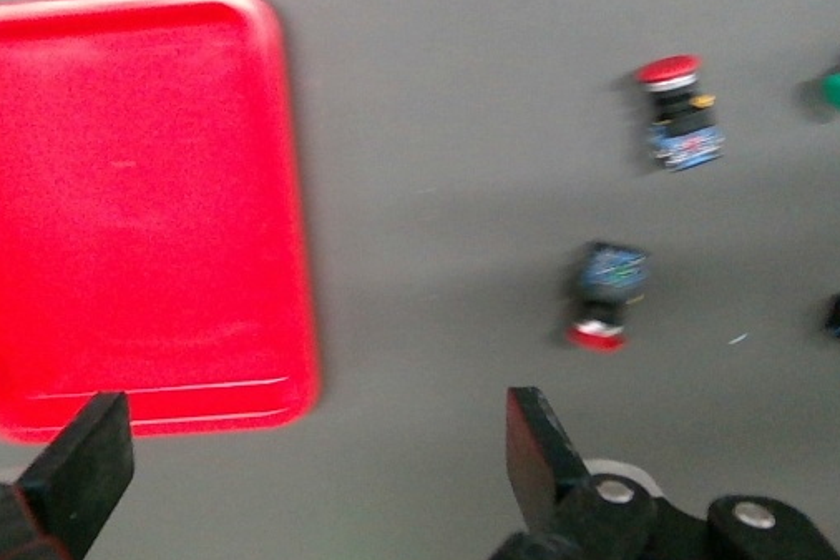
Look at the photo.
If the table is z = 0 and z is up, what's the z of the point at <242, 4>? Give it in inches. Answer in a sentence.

Its height is 0.7in.

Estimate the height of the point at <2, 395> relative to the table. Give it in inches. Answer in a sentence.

Its height is 0.6in.

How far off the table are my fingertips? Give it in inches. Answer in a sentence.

I'd estimate 12.9in.

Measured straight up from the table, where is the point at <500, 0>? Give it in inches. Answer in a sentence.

Its height is 0.0in.

